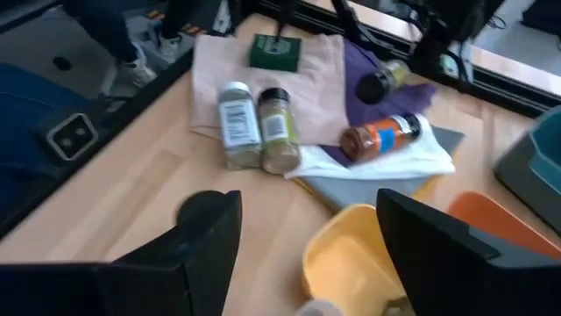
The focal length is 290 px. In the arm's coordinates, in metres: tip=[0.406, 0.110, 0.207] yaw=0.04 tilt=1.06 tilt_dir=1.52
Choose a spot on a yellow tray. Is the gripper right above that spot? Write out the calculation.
Yellow tray: at (351, 250)
Going straight down, the gripper lands: below the image
Gap right in the image ≈ 0.099 m
Gap up in the image ≈ 0.069 m
Image right, in the arm's axes = (cos(yaw), sin(yaw)) = (cos(0.04), sin(0.04)) = (0.999, 0.040)
Image up, in the arm's axes = (-sin(yaw), cos(yaw)) = (-0.040, 0.999)
Move = gap right * image right + gap up * image up = 0.099 * (0.999, 0.040) + 0.069 * (-0.040, 0.999) = (0.096, 0.073) m
Goal = tip + move = (0.406, 0.110) + (0.096, 0.073) = (0.502, 0.183) m
Length of the move = sqrt(0.096^2 + 0.073^2) = 0.121 m
Lined up (within 0.02 m)? 0.121 >= 0.02, so no
